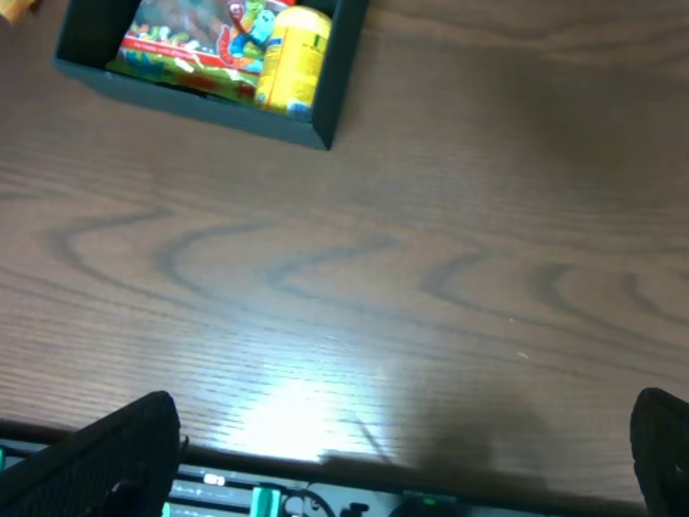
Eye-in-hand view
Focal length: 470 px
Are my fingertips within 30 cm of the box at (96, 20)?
no

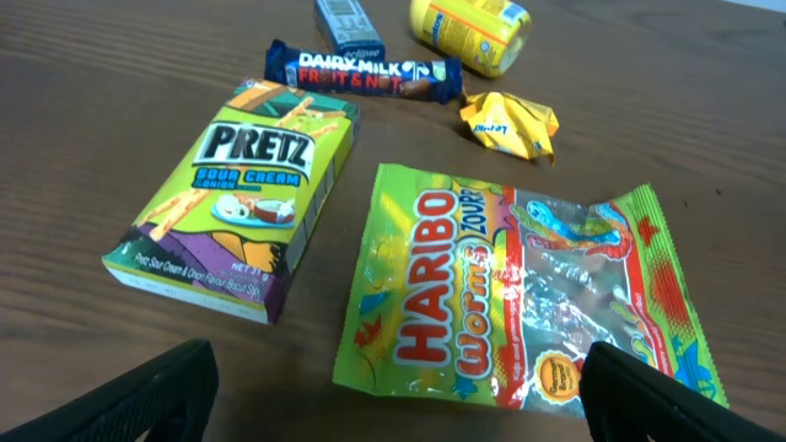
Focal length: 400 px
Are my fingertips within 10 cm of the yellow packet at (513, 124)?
no

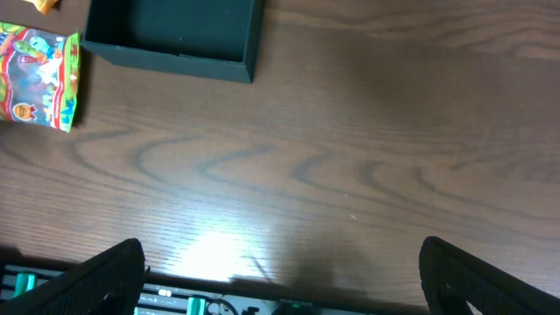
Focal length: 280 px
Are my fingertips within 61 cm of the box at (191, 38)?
yes

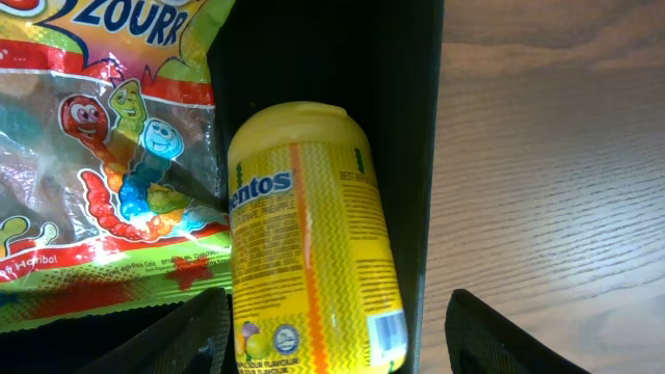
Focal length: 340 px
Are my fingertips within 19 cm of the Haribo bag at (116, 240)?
yes

